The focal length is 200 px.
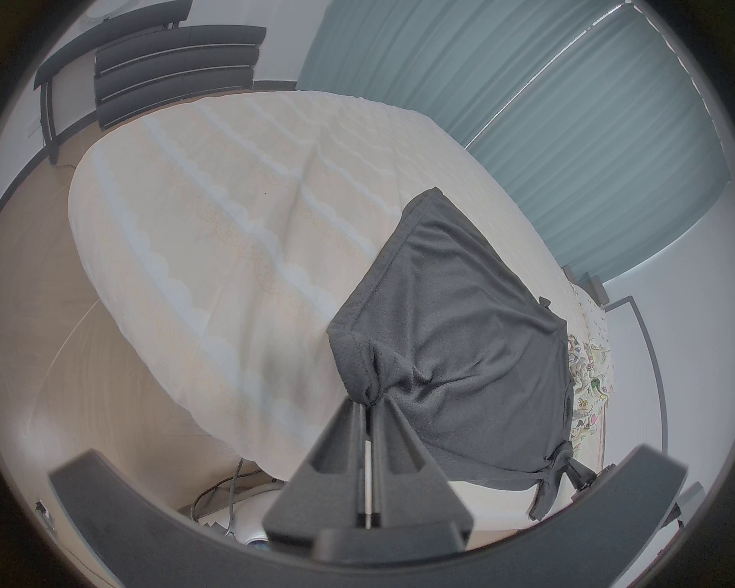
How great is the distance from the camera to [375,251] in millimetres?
196

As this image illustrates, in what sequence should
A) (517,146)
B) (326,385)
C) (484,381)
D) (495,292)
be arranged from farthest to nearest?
(517,146), (495,292), (484,381), (326,385)

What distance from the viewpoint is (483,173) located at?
0.818 metres

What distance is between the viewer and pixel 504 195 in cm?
86.1

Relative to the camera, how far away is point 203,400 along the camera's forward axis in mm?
91

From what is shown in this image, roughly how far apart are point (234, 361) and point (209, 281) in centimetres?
5.6

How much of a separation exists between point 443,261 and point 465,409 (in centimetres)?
17.0

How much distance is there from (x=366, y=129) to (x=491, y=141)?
1330 mm

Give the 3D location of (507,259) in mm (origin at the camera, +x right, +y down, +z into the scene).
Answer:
(333, -82, 405)

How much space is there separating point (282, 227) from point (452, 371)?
19.8 centimetres

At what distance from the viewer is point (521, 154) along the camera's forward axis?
0.985 metres

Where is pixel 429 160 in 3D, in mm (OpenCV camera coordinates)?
(161, -339, 435)

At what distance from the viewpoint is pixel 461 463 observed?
0.136m

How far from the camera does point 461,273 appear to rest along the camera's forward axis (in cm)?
24.8

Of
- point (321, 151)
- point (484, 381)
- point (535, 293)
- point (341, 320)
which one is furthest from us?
point (535, 293)

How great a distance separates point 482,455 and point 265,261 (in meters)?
0.264

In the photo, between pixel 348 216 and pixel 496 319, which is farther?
pixel 496 319

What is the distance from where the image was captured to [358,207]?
0.215m

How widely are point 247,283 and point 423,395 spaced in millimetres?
156

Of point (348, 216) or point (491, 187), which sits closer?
point (348, 216)

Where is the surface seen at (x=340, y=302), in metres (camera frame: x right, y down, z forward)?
(-0.020, 0.006, 0.156)

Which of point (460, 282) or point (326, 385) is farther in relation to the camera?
point (460, 282)

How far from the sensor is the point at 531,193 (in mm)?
1112
